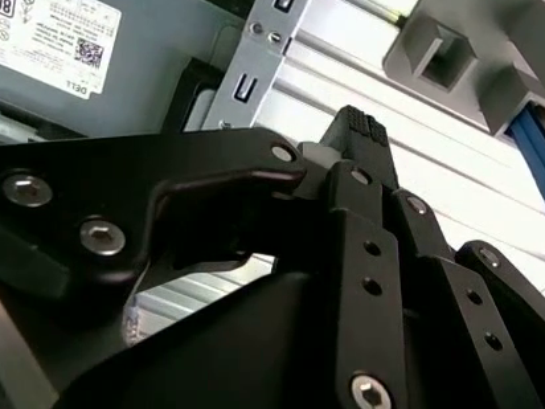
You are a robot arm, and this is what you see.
Prompt: Would you say point (511, 403) or point (373, 46) is farther from the camera?
Response: point (373, 46)

Prompt: Which has the lower depth value, point (543, 53) or point (277, 54)?
Response: point (277, 54)

Prompt: I need to know which is nearer the camera, point (103, 62) or point (508, 65).
Response: point (103, 62)

Prompt: distance camera point (176, 102)
Use millimetres. Digits only.
Response: 203

